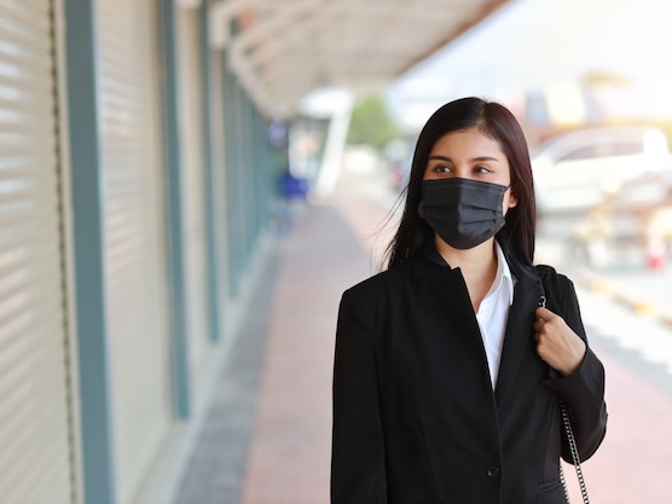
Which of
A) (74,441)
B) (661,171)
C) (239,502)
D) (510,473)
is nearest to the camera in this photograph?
(510,473)

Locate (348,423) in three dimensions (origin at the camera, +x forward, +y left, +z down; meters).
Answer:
(1.69, -0.02, 0.28)

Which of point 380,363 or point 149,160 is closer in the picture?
point 380,363

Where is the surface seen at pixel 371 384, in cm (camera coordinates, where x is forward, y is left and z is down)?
(168, -6, 22)

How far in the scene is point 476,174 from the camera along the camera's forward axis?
1.70m

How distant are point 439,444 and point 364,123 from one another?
73.3m

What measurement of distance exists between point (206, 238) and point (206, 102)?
3.10 feet

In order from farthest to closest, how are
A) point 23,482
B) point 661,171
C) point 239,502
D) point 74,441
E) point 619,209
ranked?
point 661,171, point 619,209, point 239,502, point 74,441, point 23,482

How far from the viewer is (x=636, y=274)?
12.3m

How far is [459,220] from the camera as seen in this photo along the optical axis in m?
1.66

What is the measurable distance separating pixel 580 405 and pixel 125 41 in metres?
3.00

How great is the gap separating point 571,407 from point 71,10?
190cm

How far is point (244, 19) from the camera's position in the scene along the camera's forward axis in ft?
31.5

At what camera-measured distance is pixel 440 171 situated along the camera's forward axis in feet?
5.62

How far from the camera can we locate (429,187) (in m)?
1.70

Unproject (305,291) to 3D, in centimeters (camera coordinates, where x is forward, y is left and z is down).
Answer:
(1093, 33, 42)

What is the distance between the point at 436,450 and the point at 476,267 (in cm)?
32

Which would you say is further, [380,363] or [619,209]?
[619,209]

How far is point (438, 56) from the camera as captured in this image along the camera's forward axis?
52.9 feet

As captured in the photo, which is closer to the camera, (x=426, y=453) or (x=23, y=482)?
(x=426, y=453)

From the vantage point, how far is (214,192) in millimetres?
7248

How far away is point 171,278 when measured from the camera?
5.05 meters

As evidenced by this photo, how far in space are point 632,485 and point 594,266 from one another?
900 centimetres
